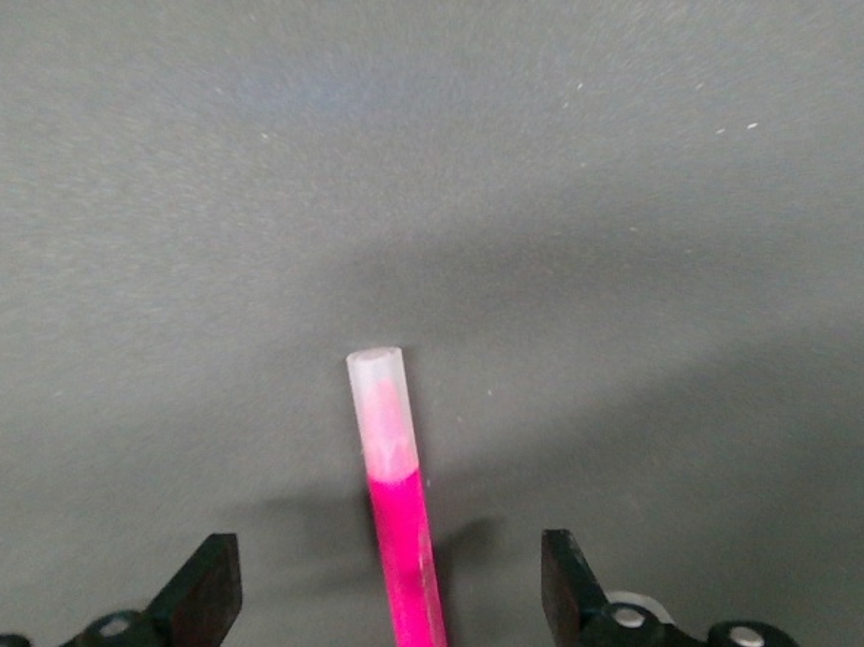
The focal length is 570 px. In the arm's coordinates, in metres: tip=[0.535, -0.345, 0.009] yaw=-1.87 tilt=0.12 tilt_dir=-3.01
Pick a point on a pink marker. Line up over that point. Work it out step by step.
Pink marker: at (376, 370)
Going straight down, the gripper lands at: (393, 563)
Gap right in the image ≈ -0.003 m
Gap up in the image ≈ 0.059 m
Image right, in the arm's axes = (cos(yaw), sin(yaw)) = (cos(-1.87), sin(-1.87)) = (-0.295, -0.956)
Image up, in the arm's axes = (-sin(yaw), cos(yaw)) = (0.956, -0.295)
Move = gap right · image right + gap up · image up = -0.003 · (-0.295, -0.956) + 0.059 · (0.956, -0.295) = (0.057, -0.015) m
Goal = tip + move = (0.535, -0.345) + (0.057, -0.015) = (0.592, -0.360) m
Distance to move = √(0.057² + (-0.015)²) = 0.059 m
Lined up before the move (within 0.02 m)? 0.059 ≥ 0.02, so no
